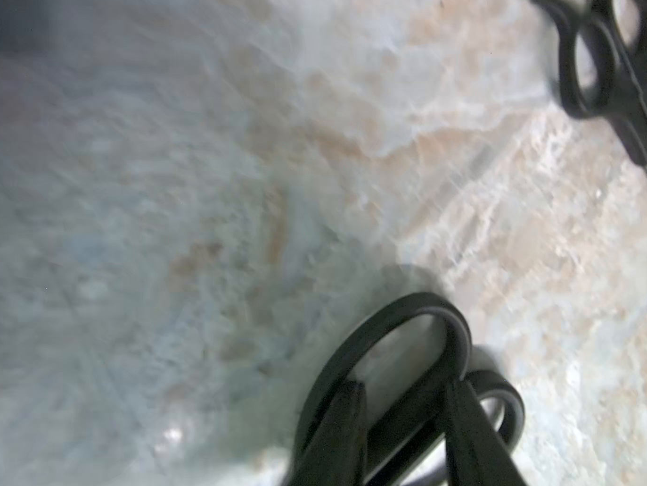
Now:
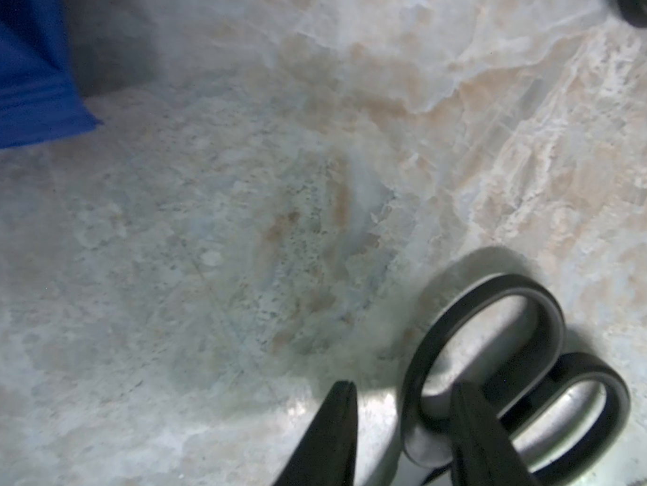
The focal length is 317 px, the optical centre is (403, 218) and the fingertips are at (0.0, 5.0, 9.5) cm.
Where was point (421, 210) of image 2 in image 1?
[364, 256]
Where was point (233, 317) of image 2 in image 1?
[114, 365]
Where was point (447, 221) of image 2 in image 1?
[388, 269]
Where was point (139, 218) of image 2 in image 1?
out of view
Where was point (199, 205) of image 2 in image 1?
[84, 221]
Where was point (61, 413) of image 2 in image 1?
out of view
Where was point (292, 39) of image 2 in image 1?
[242, 49]
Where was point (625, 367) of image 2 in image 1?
[531, 417]
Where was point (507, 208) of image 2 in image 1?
[447, 262]
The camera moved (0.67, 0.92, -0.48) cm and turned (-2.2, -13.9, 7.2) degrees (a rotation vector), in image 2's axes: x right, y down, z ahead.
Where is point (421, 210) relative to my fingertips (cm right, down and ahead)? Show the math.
Match in image 1: (364, 256)
Lens distortion: small
Corrected for the turn = (364, 256) rotated by (2.2, 13.9, -7.2) degrees = (445, 243)
Shift in y = 243 - 210 = 33 px
Pixels from centre = 243 - 218 = 25 px
Depth = (focal length × move down - pixels from centre × move ahead) / shift = (317 × 0.92 - 25 × (-0.48)) / 33 = (291.64 - (-12)) / 33 = 303.64 / 33 = 9.2 cm
Right of the camera = (x - centre x) × depth / focal length = (421 - 403) × 9.2 / 317 = 0.5 cm
Down from the camera = (y - centre y) × depth / focal length = (210 - 218) × 9.2 / 317 = -0.2 cm
From the fingertips = (right, down, depth) - fingertips = (0.5, -0.2, 9.2) - (0.0, 5.0, 9.5) = (0.5, -5.2, -0.3) cm
If I closed now, would that point be between the fingertips? no
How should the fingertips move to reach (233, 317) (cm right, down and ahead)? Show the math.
Match in image 1: (114, 365)
Lens distortion: small
Corrected for the turn = (114, 365) rotated by (2.2, 13.9, -7.2) degrees = (250, 354)
Shift in y = 354 - 317 = 37 px
Pixels from centre = 354 - 218 = 136 px
Depth = (focal length × move down - pixels from centre × move ahead) / shift = (317 × 0.92 - 136 × (-0.48)) / 37 = (291.64 - (-65.28)) / 37 = 356.92 / 37 = 9.6 cm
Right of the camera ≈ -5.2 cm
Down from the camera ≈ 2.8 cm
From the fingertips = (right, down, depth) - fingertips = (-5.2, 2.8, 9.6) - (0.0, 5.0, 9.5) = (-5.2, -2.2, 0.1) cm
If I closed now, would that point be between the fingertips? no
